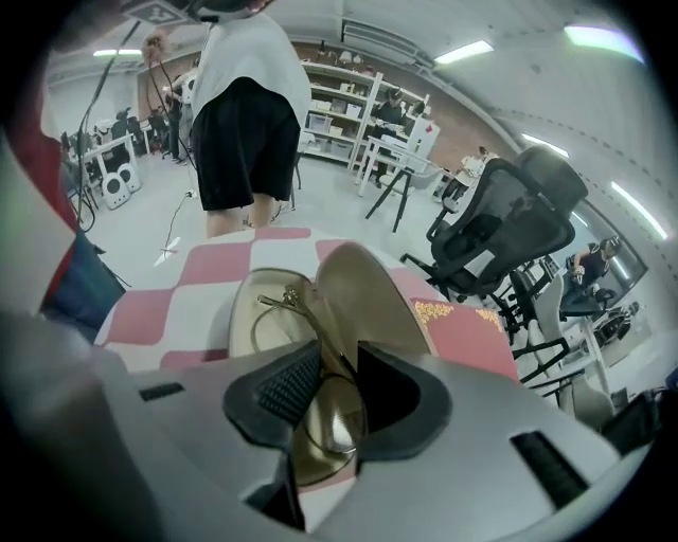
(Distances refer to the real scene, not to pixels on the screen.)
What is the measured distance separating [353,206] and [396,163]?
900mm

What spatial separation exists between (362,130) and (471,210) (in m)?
2.963

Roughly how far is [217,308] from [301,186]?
6.768 ft

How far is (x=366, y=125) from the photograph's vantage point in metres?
2.398

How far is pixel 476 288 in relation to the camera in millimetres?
727

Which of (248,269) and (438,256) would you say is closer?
(248,269)

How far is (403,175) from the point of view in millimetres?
1282

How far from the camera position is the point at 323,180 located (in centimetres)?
220.8

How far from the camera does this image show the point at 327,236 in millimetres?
256

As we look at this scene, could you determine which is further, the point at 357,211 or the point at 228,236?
the point at 357,211

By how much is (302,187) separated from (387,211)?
1142 mm

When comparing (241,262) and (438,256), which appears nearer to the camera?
(241,262)

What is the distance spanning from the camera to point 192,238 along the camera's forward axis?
3.361 ft

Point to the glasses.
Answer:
(328,423)

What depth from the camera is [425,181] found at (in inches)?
49.83

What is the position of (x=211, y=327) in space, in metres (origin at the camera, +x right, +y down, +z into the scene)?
(-0.125, 0.062, 0.126)

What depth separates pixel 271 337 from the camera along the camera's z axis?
12.2 cm

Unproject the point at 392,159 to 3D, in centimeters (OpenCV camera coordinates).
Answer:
(76.7, -150.6, 196.1)
